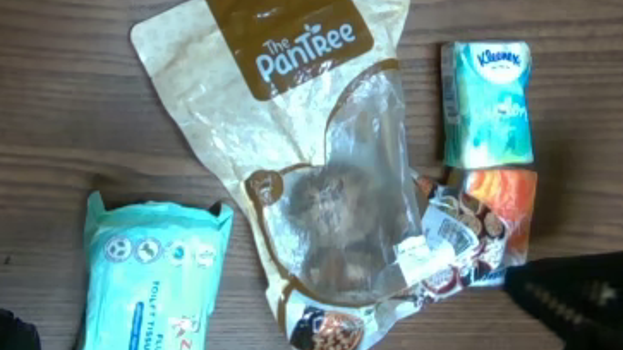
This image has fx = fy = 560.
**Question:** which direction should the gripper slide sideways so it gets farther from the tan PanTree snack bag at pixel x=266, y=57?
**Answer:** Right

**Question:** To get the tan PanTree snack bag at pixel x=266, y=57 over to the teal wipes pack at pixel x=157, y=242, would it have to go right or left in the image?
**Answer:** Left

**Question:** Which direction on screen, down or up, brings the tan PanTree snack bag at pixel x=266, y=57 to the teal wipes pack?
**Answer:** Down

